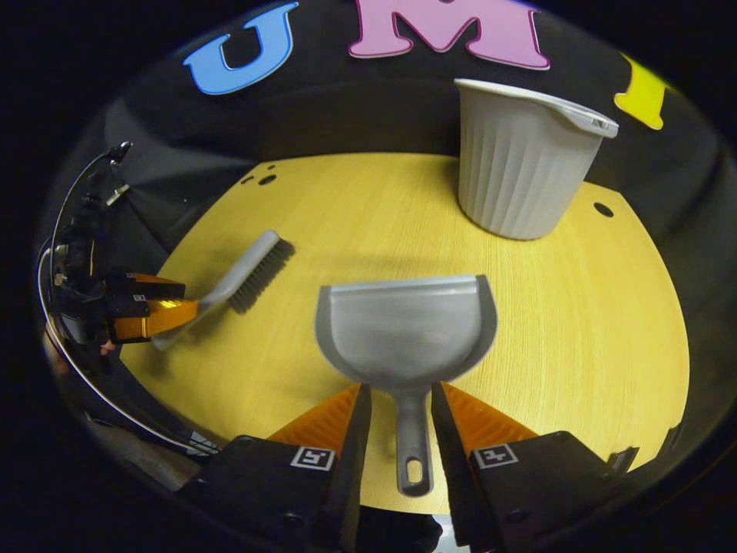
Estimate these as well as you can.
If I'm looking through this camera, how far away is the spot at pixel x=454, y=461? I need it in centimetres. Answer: 7.2 cm
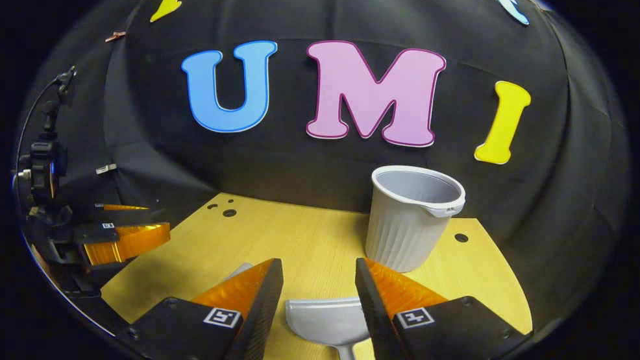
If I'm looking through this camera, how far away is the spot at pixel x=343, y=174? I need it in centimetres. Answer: 64.1 cm
